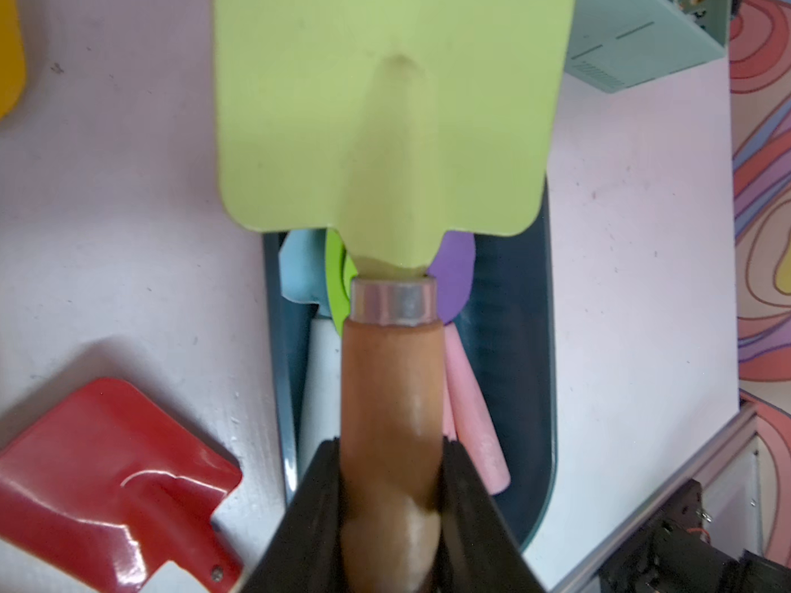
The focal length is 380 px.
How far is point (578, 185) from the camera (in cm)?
34.1
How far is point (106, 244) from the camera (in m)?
0.17
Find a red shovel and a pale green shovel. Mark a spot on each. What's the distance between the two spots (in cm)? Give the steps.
Red shovel: pixel (100, 479), depth ≈ 16.6 cm
Pale green shovel: pixel (387, 74), depth ≈ 7.7 cm
Gap across the image ≈ 18.0 cm
Depth gap = 16.6 - 7.7 = 8.9 cm
Distance = √(gap across the image² + depth gap²) = √(18.0² + 8.9²) = 20.1 cm
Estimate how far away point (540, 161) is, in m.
0.09
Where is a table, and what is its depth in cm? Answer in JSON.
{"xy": [635, 267], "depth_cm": 39.3}
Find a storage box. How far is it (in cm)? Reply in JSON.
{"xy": [518, 362], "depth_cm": 25.4}
